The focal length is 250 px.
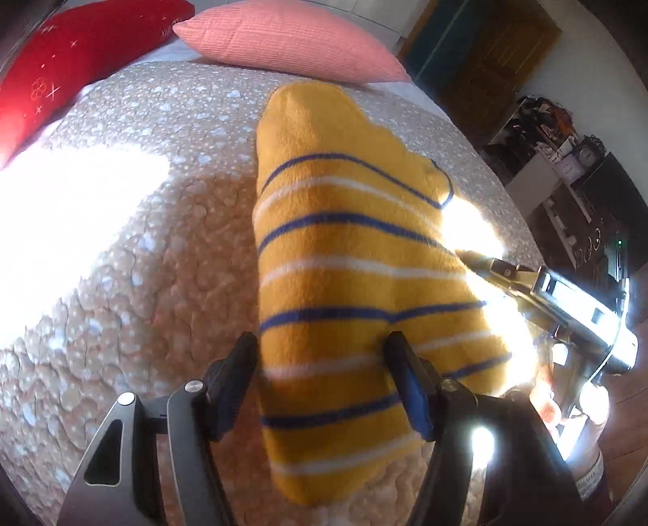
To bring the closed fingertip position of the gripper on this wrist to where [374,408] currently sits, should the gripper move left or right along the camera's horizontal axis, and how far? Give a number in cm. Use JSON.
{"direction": "right", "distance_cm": 2.1}

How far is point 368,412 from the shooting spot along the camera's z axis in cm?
8.7

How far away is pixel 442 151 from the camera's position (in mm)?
361

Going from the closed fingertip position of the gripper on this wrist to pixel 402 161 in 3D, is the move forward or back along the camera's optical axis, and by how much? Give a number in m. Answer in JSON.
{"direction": "forward", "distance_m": 0.027}

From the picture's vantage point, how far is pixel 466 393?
6.5 cm

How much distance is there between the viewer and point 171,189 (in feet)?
0.505

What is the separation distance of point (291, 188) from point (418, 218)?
0.245 ft

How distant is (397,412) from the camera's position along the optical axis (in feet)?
0.300

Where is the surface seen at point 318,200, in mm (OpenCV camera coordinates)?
(-2, -30, 103)

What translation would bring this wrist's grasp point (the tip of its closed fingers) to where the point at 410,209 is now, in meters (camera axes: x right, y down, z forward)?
(0.050, -0.070, 0.002)

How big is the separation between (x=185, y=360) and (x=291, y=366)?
62 mm

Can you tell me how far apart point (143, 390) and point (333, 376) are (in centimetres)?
9.9

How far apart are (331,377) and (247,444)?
6.0 centimetres

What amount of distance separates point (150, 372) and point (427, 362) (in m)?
0.131

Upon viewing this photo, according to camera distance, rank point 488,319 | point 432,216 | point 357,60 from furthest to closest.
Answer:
point 357,60 → point 432,216 → point 488,319

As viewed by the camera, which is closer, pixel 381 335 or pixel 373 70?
pixel 381 335

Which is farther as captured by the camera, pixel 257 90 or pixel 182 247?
pixel 257 90

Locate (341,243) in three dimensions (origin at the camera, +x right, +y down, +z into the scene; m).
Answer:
(0.008, -0.011, 0.100)

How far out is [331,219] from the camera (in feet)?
0.332

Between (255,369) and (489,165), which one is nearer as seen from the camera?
(255,369)

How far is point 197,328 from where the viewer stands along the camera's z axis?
0.116 m

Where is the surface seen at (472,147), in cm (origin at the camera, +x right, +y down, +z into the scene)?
(38.4, -31.7, 49.4)

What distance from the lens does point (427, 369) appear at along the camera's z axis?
0.081 meters

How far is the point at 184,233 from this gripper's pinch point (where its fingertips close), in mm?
105

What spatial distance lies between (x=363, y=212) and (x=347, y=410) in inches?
3.33

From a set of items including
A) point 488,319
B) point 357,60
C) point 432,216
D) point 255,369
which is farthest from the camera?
point 357,60

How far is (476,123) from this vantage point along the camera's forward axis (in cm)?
179.1
